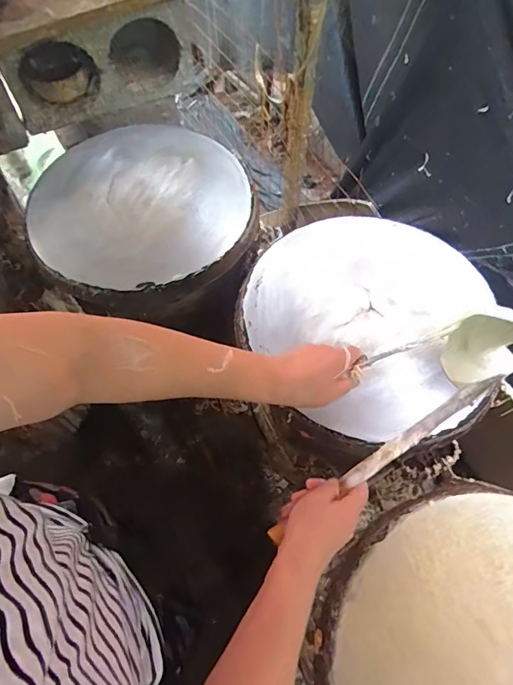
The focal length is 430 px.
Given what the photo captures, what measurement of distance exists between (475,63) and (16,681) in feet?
4.569

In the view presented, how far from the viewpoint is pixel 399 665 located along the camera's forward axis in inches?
17.07

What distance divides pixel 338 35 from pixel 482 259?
2.941 feet

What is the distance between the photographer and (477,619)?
1.454 ft

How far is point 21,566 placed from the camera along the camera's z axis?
27.4cm

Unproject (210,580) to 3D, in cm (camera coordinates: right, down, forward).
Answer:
(-12.8, 66.6, 119.3)

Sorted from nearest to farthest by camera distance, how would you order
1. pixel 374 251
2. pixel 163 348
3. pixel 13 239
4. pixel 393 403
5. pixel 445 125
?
1. pixel 163 348
2. pixel 393 403
3. pixel 374 251
4. pixel 13 239
5. pixel 445 125

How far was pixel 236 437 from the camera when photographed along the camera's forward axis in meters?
1.392

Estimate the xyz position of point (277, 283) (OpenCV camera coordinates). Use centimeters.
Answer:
(3.2, -8.9, 64.0)

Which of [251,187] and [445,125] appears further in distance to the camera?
[445,125]

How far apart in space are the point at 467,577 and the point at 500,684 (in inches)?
3.63

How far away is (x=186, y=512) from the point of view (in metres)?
1.287

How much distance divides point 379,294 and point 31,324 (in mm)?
471

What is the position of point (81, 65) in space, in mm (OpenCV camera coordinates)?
(-341, -539, 829)

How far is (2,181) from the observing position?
1090 mm

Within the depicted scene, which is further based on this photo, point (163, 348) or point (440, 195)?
point (440, 195)

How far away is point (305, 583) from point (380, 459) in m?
0.168

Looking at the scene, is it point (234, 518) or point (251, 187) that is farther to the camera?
point (234, 518)

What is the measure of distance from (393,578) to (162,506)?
96.8 centimetres

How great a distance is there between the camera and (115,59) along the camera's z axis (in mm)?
867

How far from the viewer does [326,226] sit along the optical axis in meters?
0.686

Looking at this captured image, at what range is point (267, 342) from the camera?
603 millimetres

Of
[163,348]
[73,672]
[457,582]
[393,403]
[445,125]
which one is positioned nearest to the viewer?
[73,672]
